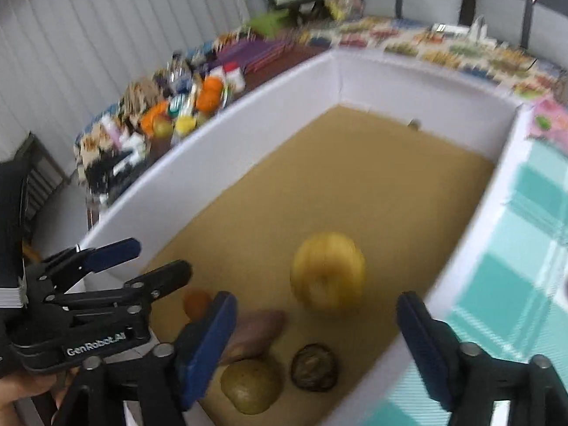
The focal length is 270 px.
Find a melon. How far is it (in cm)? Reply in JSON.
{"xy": [327, 272], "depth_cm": 20.4}
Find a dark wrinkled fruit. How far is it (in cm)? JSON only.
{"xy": [314, 367], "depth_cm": 18.8}
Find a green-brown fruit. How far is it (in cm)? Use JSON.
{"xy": [251, 385], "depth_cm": 17.5}
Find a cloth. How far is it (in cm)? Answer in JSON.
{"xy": [530, 230], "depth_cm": 23.7}
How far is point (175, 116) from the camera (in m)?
0.589
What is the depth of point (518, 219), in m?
0.249
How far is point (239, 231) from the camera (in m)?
0.308
